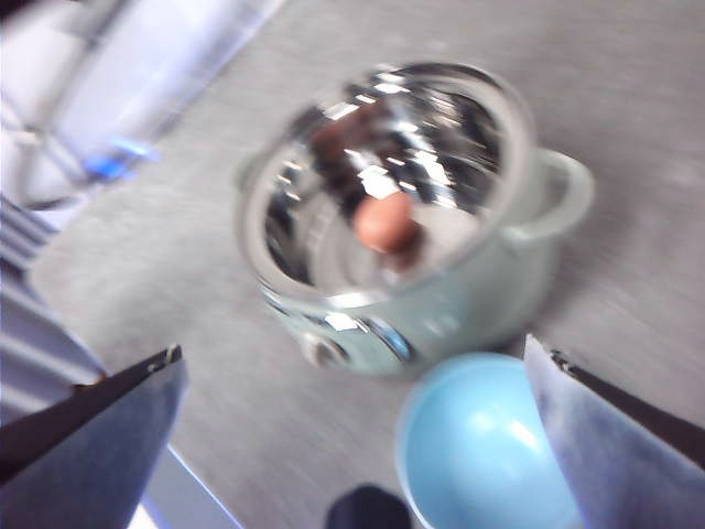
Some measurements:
Is point (143, 324) in excess of 100 centimetres from the lens?
=> No.
From the camera, how far is point (541, 33)? Answer in a sentence.
=> Point (541, 33) appears at a camera distance of 59.9 centimetres.
Depth to point (410, 300), please. Answer in a sentence.
=> The z-distance from the camera to point (410, 300) is 31.2 centimetres.
Point (237, 97) closer than point (643, 66)?
=> No.
Say how far point (143, 324) is from point (643, 66). Answer in a sentence.
=> Between point (143, 324) and point (643, 66), the distance is 61.5 centimetres.
Which is at a greater distance from the camera, point (279, 468) or point (86, 230)? Answer in a sentence.
=> As for point (279, 468) and point (86, 230), the farther away is point (86, 230).
Kindly provide the distance between point (410, 300) and point (541, 33). Answer in a sentence.
=> Measured in 3D, the distance from point (410, 300) to point (541, 33) is 45.3 centimetres.
